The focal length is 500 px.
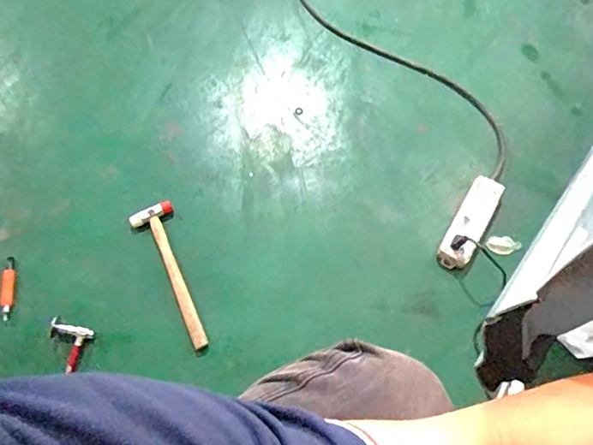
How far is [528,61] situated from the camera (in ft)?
3.35

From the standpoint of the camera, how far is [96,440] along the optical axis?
0.18 metres

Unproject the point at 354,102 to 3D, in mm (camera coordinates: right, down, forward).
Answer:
(113, -235, 974)

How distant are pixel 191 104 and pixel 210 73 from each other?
78mm

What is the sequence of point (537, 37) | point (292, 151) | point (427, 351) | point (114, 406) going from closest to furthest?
1. point (114, 406)
2. point (427, 351)
3. point (292, 151)
4. point (537, 37)

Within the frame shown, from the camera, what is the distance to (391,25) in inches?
41.35

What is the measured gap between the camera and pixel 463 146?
0.95 meters

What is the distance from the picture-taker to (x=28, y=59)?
1004mm

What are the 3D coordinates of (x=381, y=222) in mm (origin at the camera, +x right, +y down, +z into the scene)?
(155, 1, 904)

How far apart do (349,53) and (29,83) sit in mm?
651

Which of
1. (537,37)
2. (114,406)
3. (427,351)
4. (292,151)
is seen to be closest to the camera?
(114,406)

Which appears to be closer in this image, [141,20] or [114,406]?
[114,406]

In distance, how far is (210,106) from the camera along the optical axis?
0.97 m

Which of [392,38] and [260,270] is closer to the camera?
[260,270]

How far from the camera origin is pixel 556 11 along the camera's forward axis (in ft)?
3.49

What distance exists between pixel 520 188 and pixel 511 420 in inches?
27.78

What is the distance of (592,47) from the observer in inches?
40.73

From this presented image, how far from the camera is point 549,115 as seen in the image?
0.97m

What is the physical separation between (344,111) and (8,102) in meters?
0.68

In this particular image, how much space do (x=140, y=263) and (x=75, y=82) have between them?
42.3 centimetres

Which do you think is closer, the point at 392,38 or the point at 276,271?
the point at 276,271

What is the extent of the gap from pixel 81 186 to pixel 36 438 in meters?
0.88

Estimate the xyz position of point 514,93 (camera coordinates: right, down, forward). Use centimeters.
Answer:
(43.5, -25.7, 99.2)
